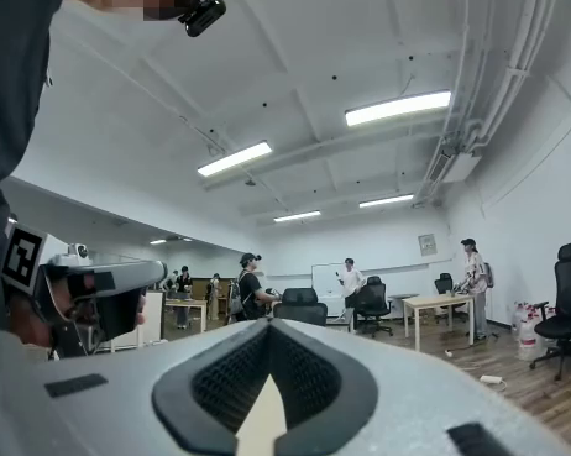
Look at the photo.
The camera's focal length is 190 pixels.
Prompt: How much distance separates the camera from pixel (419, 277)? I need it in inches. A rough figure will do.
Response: 182 in

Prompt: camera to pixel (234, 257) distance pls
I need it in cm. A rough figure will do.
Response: 654 cm

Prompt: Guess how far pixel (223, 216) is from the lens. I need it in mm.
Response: 5047 mm

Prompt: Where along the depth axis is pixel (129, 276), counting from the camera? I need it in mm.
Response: 156 mm

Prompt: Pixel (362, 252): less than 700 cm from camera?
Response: yes

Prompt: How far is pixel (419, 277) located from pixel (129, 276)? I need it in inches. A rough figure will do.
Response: 240 in

